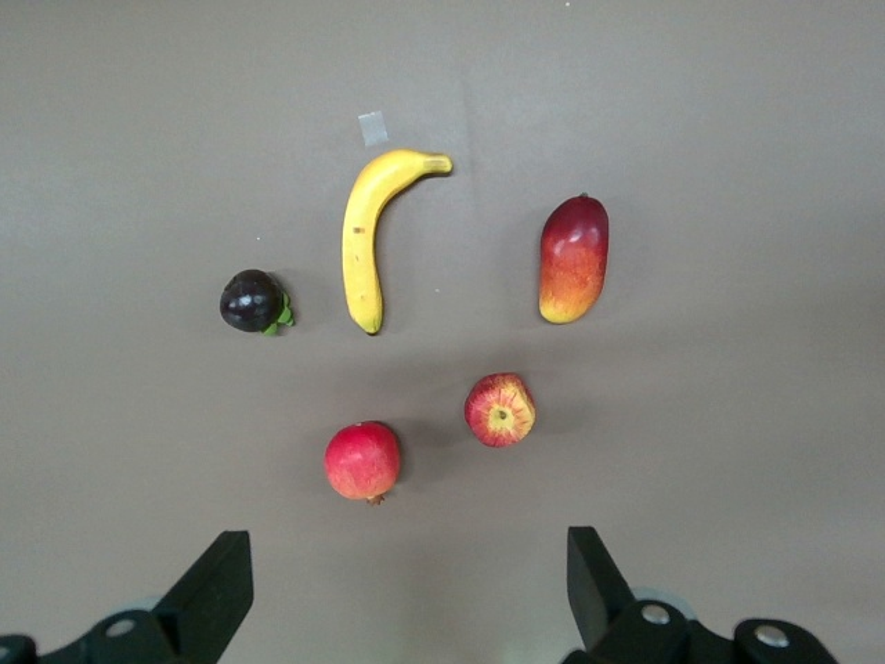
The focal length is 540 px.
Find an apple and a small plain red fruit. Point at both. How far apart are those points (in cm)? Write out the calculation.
Apple: pixel (499, 407), depth ≈ 51.7 cm
Small plain red fruit: pixel (364, 450), depth ≈ 53.3 cm
Difference across the image ≈ 14.0 cm
Depth difference = 53.3 - 51.7 = 1.6 cm
Distance = √(difference across the image² + depth difference²) = √(14.0² + 1.6²) = 14.1 cm
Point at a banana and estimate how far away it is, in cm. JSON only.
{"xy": [392, 172], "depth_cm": 50.6}
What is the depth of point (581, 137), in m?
0.519
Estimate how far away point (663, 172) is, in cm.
52.1
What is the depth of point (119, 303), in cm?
57.7
